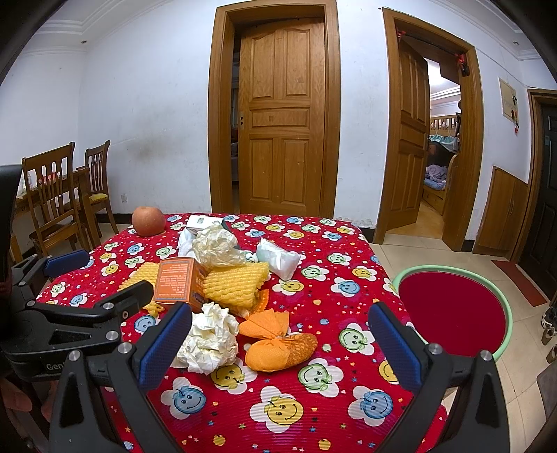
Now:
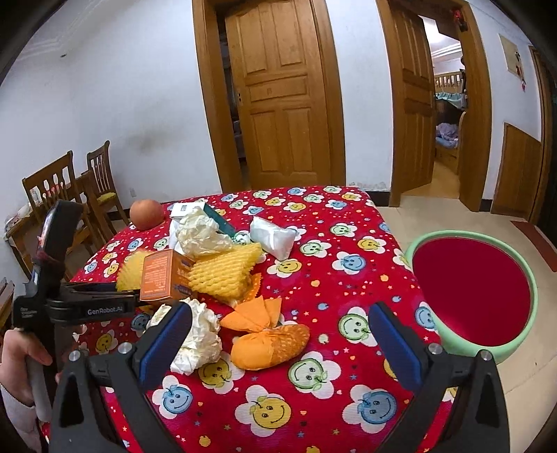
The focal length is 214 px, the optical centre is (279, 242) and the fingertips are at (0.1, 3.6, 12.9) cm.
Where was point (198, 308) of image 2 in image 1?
[222, 313]
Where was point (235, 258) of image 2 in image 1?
[249, 272]
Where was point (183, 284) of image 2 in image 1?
[199, 292]
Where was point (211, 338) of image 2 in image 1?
[231, 340]
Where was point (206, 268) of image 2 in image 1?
[221, 278]
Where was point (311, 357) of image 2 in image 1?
[317, 363]
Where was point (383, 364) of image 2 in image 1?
[378, 369]
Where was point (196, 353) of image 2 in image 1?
[217, 354]
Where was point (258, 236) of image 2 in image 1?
[265, 256]
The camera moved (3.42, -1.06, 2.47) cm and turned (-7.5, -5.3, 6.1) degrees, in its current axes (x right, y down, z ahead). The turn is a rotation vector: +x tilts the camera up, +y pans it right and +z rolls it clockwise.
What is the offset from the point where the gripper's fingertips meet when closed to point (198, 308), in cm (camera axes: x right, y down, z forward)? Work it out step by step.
Match in image 1: (222, 313)
Lens distortion: too large to triangulate
Depth ≈ 14.3 cm
Right of the camera ≈ -5.9 cm
Down from the camera ≈ 4.9 cm
Offset = (right, down, depth) − fingertips = (-5.9, 4.9, 14.3) − (0.1, 3.6, 12.9) = (-6.0, 1.3, 1.4) cm
If I closed now, would that point be between the fingertips? no
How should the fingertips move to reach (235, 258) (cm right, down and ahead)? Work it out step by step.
Match in image 1: (249, 272)
Lens distortion: small
Without the rotation = (249, 272) rotated by (7.5, 5.3, -6.1) degrees = (271, 246)
Parallax in x = 271 − 235 = 36 px
Pixels from centre = 271 − 279 = -8 px
Depth = (focal length × move right − pixels from centre × move ahead) ÷ parallax = (214 × 3.42 − (-8) × 2.47) ÷ 36 = (731.88 − (-19.76)) ÷ 36 = 751.64 ÷ 36 = 20.9 cm
Right of the camera = (x − centre x) × depth ÷ focal length = (235 − 279) × 20.9 ÷ 214 = -4.3 cm
Down from the camera = (y − centre y) × depth ÷ focal length = (258 − 242) × 20.9 ÷ 214 = 1.6 cm
Offset = (right, down, depth) − fingertips = (-4.3, 1.6, 20.9) − (0.1, 3.6, 12.9) = (-4.4, -2.0, 8.0) cm
If I closed now, would that point be between the fingertips? no
